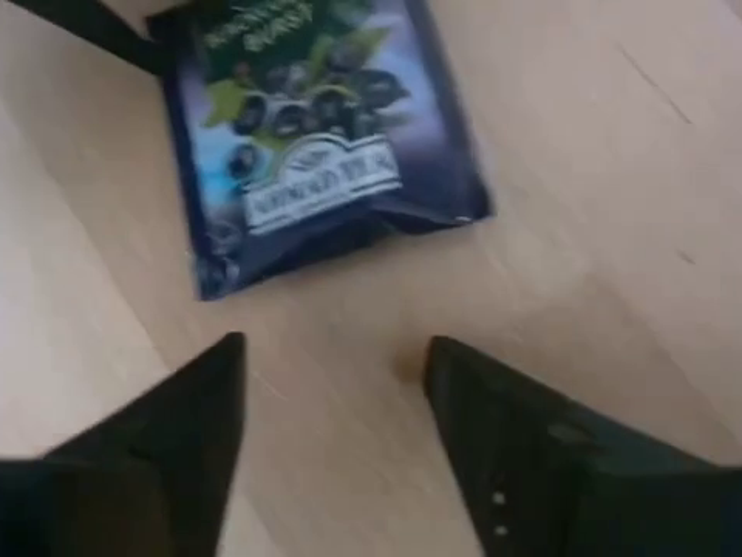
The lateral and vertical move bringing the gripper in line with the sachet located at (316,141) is 0.3 inches to the left and 1.8 inches up.
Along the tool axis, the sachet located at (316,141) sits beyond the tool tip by 0.3 inches.
